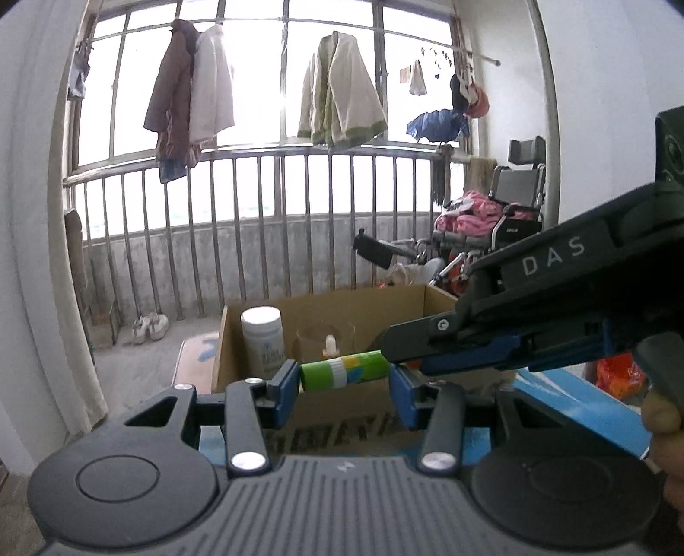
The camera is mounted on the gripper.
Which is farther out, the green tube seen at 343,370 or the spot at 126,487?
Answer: green tube seen at 343,370
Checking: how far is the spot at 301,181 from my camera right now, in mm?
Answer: 2003
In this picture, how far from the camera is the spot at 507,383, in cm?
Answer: 31.1
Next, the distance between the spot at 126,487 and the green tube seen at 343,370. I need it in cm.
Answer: 11.7
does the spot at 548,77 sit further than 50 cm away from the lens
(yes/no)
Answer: Yes.
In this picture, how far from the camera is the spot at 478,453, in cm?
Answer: 28.3
